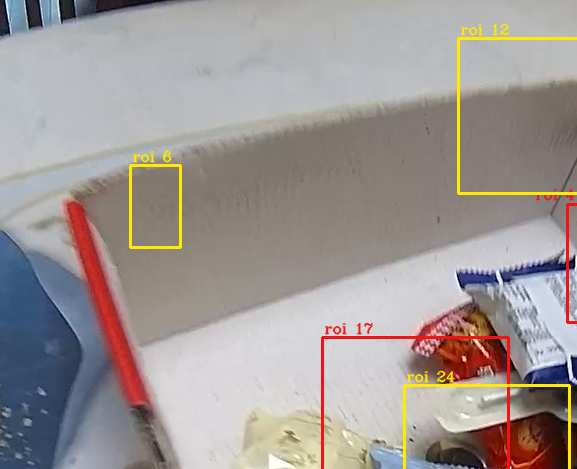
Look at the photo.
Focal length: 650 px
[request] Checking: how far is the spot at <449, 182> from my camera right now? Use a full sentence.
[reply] In this image, the depth of the spot at <449, 182> is roughly 0.331 m.
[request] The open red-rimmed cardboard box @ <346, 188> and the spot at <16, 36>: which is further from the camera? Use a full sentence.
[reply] Of the pair the open red-rimmed cardboard box @ <346, 188> and the spot at <16, 36>, the one farther out is the spot at <16, 36>.
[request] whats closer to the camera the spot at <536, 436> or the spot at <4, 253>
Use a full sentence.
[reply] Comparing how far the spot at <536, 436> and the spot at <4, 253> are from the camera, the nearer is the spot at <536, 436>.
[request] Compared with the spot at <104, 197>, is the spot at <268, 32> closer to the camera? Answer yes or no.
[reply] no
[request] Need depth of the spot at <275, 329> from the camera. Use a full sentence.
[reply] The camera is separated from the spot at <275, 329> by 0.327 m.
